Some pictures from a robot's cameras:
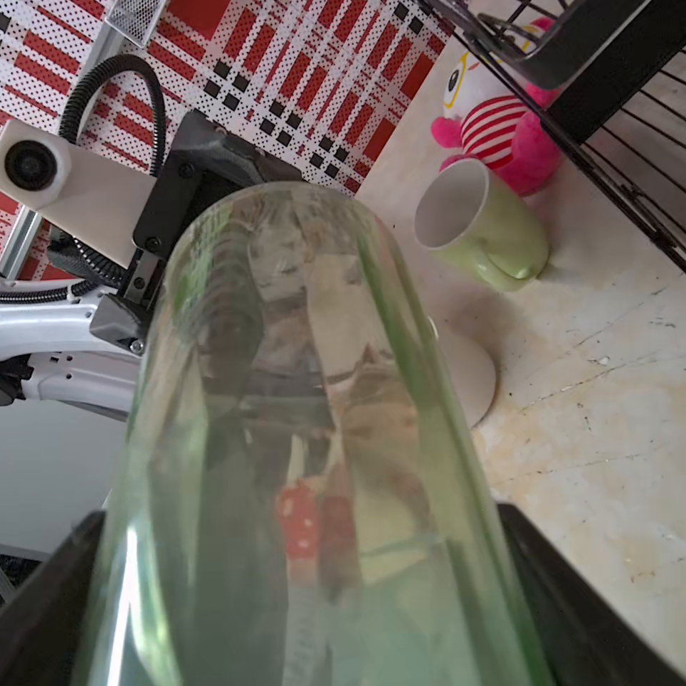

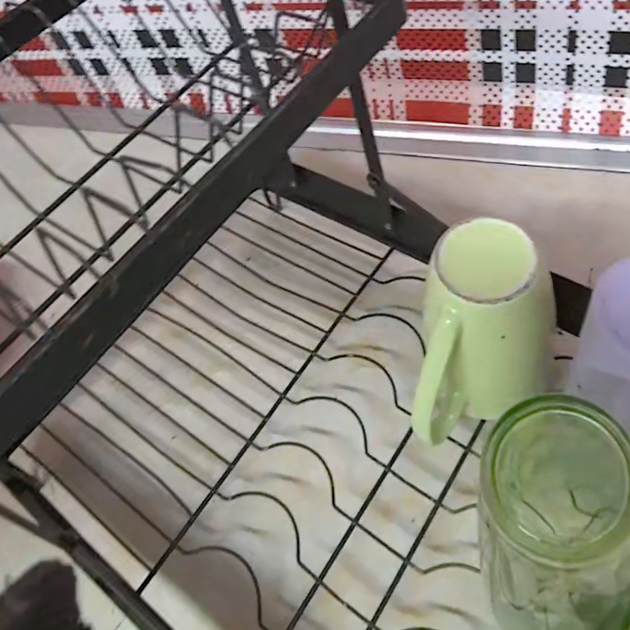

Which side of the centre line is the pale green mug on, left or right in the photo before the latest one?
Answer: right
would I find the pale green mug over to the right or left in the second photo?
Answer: right
